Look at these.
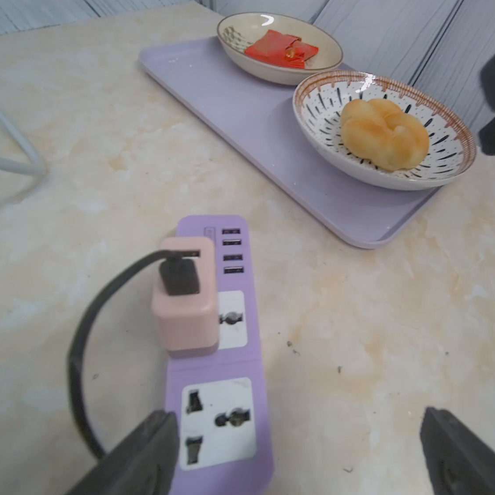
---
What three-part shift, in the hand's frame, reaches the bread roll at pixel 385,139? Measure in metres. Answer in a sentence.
For the tool tip to get to the bread roll at pixel 385,139, move it 0.098 meters to the right, 0.040 meters up and 0.240 meters forward.
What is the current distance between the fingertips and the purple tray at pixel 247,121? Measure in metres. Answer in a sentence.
The gap between the jaw tips and the purple tray at pixel 247,121 is about 0.291 meters.
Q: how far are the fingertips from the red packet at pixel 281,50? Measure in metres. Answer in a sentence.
From the fingertips, the distance to the red packet at pixel 281,50 comes to 0.434 meters.
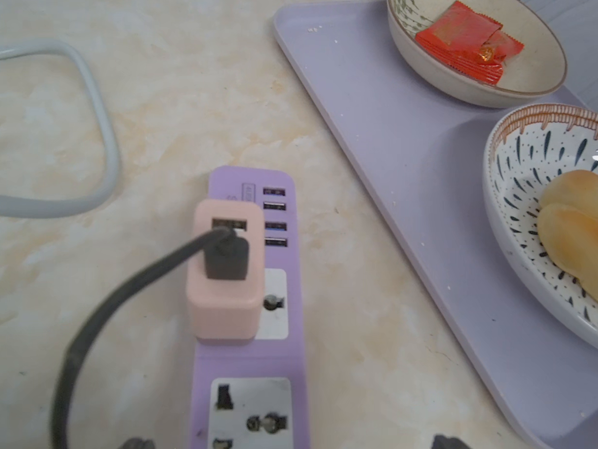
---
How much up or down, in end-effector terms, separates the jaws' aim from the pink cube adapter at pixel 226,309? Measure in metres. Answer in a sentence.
In the wrist camera image, the vertical offset of the pink cube adapter at pixel 226,309 from the gripper's pointing line is 0.016 meters up.
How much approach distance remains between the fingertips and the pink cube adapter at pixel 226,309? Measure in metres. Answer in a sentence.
Projected onto the approach axis, the distance from the fingertips to the pink cube adapter at pixel 226,309 comes to 0.035 meters.
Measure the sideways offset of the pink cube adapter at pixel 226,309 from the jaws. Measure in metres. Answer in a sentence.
Laterally, the pink cube adapter at pixel 226,309 lies away from the gripper tips by 0.019 meters to the left.
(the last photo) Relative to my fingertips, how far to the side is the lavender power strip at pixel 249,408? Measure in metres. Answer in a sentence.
To line the gripper up with the lavender power strip at pixel 249,408, it needs to move 0.012 meters to the left.
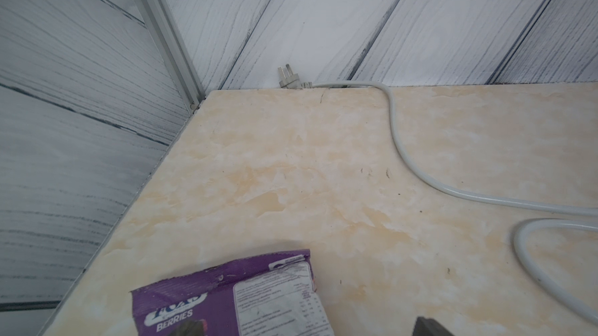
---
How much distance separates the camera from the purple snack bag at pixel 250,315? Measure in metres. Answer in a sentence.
The purple snack bag at pixel 250,315 lies at roughly 0.142 meters from the camera.
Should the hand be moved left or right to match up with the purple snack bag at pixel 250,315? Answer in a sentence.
To line up with the purple snack bag at pixel 250,315, the gripper must shift left.
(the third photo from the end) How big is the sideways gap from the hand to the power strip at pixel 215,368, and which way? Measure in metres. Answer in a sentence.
The lateral offset of the power strip at pixel 215,368 from the gripper fingertips is 0.034 meters to the left.
